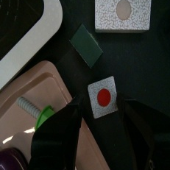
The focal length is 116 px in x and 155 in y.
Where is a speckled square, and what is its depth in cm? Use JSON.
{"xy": [123, 6], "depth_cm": 13.8}
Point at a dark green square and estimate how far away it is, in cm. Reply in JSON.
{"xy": [87, 45], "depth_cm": 12.7}
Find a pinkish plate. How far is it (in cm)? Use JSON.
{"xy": [51, 94], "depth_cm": 16.8}
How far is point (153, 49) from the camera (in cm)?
16.4
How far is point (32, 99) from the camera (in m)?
0.168
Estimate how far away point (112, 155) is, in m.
0.181
